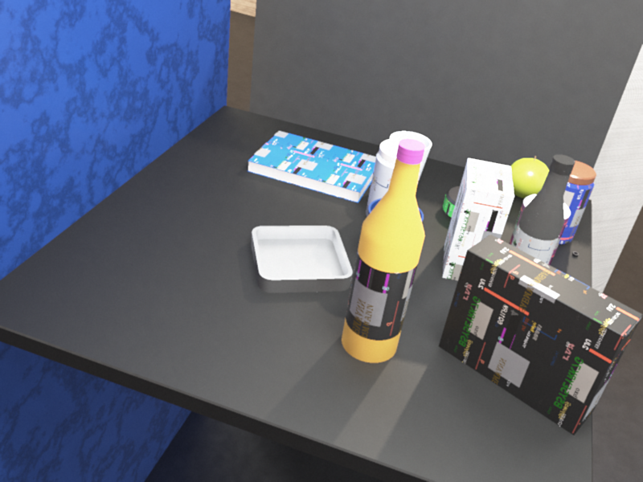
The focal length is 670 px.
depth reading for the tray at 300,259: 1046 millimeters.
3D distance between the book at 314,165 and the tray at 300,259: 276 millimeters.
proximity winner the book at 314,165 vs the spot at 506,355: The spot at 506,355.
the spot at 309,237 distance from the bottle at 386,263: 322 millimeters.
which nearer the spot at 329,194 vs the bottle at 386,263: The bottle at 386,263.
